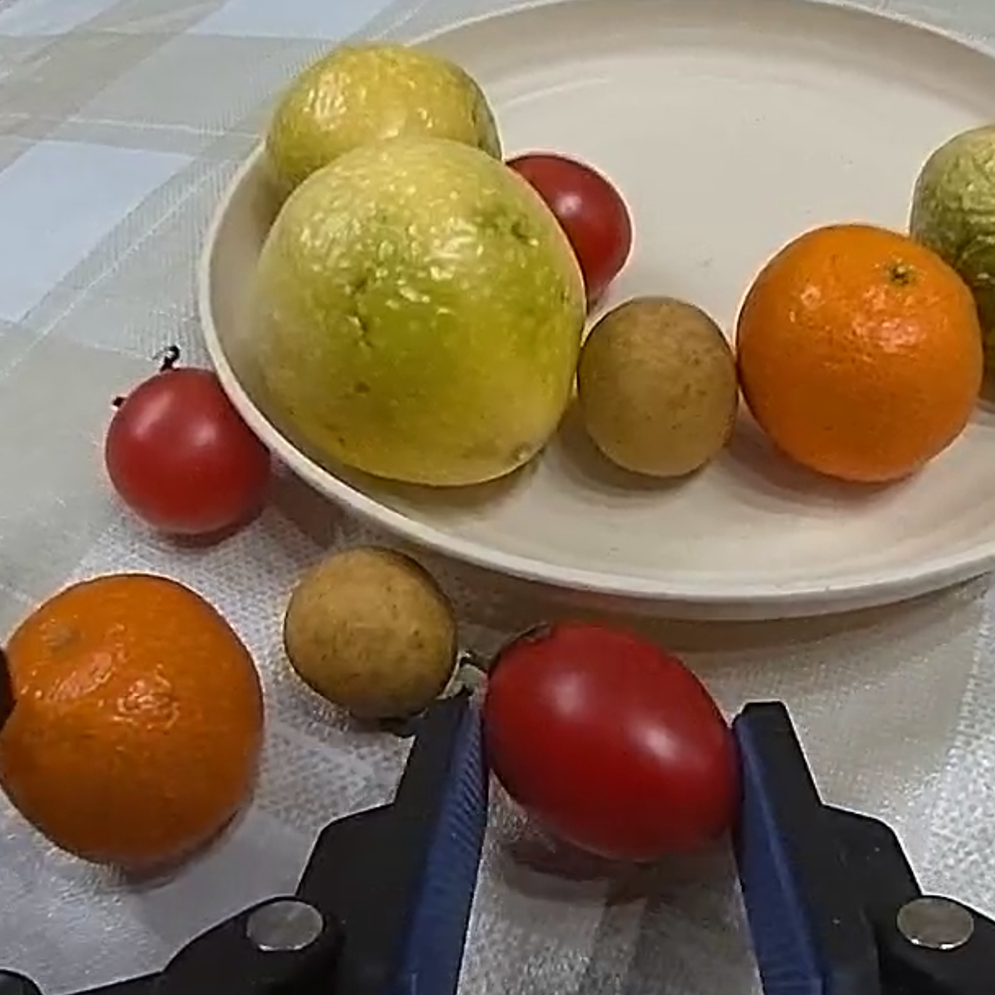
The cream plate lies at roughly 23.9 cm from the camera.
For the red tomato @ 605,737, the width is 2.9 cm.
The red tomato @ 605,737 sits 11.0 cm from the camera.
